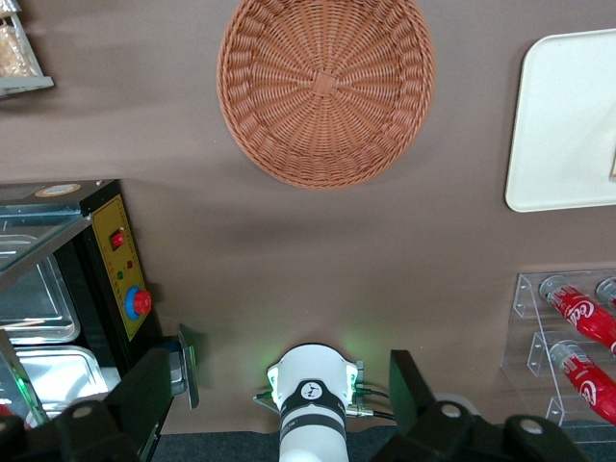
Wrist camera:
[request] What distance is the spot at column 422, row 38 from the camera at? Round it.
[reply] 0.47 m
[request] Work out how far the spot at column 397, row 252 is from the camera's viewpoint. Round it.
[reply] 0.67 m
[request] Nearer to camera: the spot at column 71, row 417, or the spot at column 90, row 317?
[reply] the spot at column 71, row 417
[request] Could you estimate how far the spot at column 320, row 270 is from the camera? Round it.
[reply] 0.69 m
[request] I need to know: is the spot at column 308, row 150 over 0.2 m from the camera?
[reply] yep
